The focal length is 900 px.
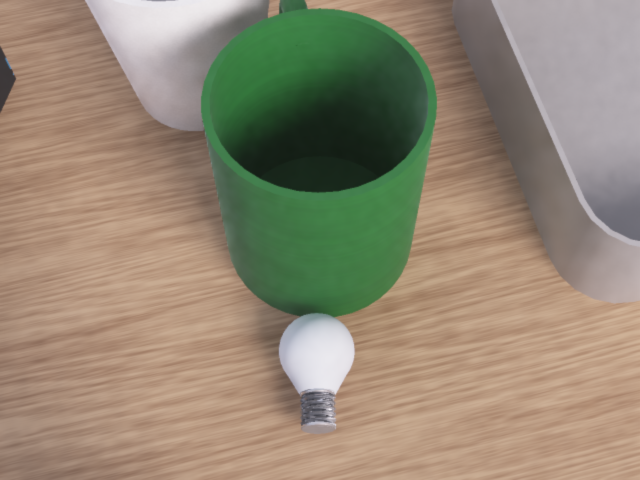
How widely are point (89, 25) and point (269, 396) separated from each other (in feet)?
0.709

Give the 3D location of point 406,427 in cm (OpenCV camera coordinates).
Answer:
(3.4, 7.4, 35.7)

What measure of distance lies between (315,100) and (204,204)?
72 mm

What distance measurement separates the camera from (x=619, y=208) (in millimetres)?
400

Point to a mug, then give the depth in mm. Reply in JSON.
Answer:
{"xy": [319, 136], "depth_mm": 398}

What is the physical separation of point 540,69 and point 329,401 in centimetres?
20.1

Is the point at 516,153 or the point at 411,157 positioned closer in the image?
the point at 411,157

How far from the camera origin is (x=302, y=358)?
34.2 cm

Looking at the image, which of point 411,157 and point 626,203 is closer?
point 411,157

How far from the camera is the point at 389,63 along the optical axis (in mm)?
336

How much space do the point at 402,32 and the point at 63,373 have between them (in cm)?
23.1

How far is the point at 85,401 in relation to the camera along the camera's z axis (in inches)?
14.26

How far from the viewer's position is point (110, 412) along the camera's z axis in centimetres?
36.0

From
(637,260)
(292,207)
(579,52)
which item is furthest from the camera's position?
(579,52)

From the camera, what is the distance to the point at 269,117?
374 mm

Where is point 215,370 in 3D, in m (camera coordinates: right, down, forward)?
(-0.043, 0.053, 0.368)

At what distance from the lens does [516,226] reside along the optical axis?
399 mm

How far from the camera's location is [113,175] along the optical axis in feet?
1.351
